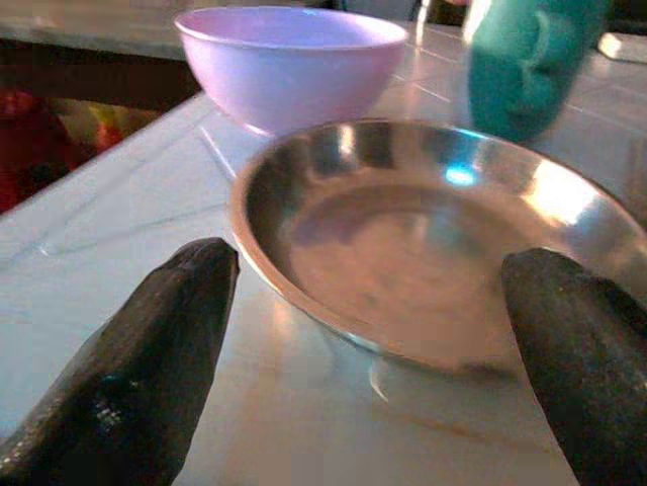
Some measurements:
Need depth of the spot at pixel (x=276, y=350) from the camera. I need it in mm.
133 millimetres

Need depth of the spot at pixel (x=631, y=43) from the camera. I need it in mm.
539 millimetres

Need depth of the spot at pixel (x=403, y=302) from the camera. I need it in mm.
156 millimetres

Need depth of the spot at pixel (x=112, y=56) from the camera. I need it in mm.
497 millimetres

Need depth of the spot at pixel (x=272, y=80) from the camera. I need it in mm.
219 millimetres

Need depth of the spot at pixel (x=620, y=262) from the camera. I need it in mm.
162 millimetres

